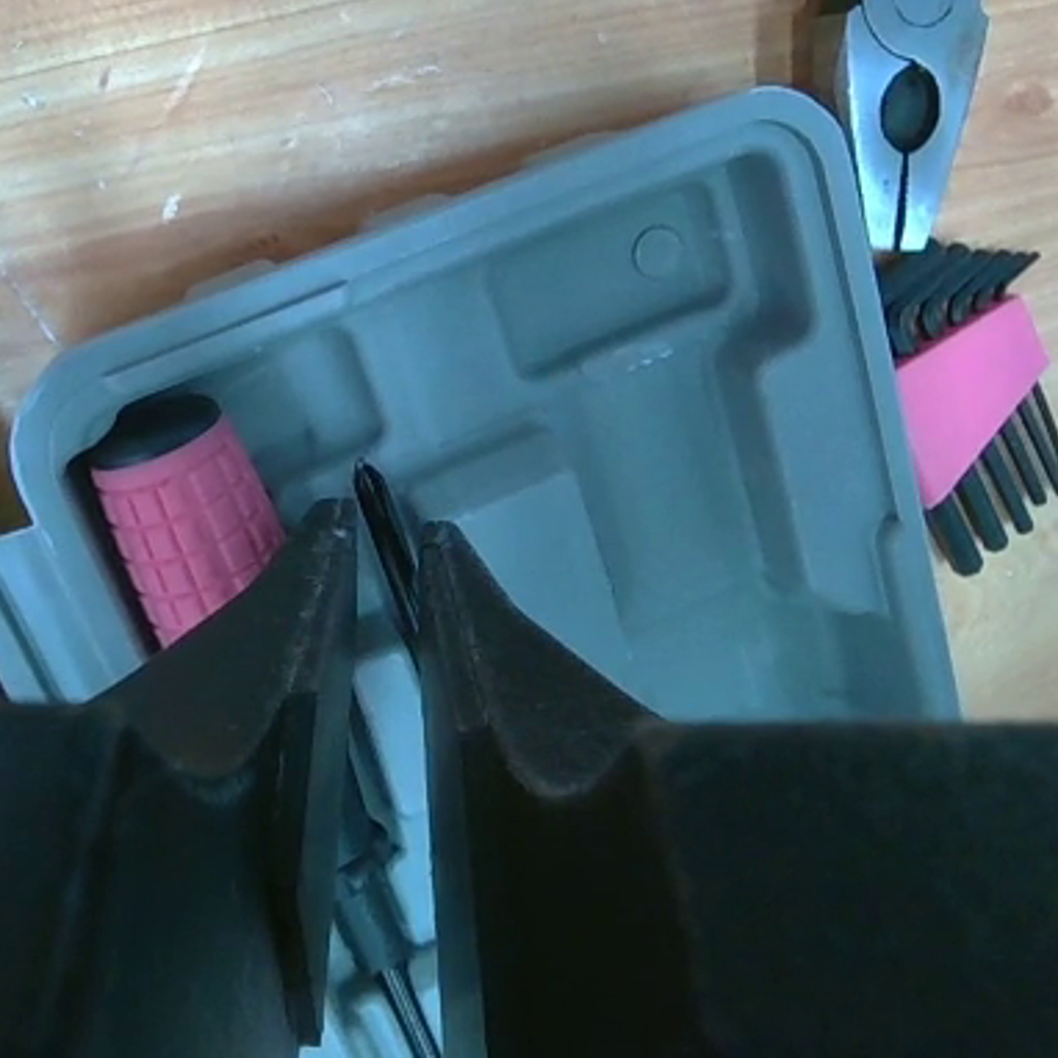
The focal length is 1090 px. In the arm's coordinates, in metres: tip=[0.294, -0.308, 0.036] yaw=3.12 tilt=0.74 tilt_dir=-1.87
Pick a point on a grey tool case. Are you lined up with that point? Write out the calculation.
Grey tool case: pixel (607, 358)
Spot straight below the gripper: (375, 528)
Gap right in the picture ~ 0.037 m
Gap up in the picture ~ 0.023 m
Picture right, in the arm's axes = (cos(yaw), sin(yaw)) = (cos(3.12), sin(3.12)) = (-1.000, 0.022)
Picture up, in the arm's axes = (-sin(yaw), cos(yaw)) = (-0.022, -1.000)
Move = gap right * picture right + gap up * picture up = 0.037 * (-1.000, 0.022) + 0.023 * (-0.022, -1.000) = (-0.038, -0.022) m
Goal = tip + move = (0.294, -0.308) + (-0.038, -0.022) = (0.256, -0.330) m
Length of the move = sqrt((-0.038)**2 + (-0.022)**2) = 0.044 m
Lined up (within 0.02 m)? 0.044 >= 0.02, so no
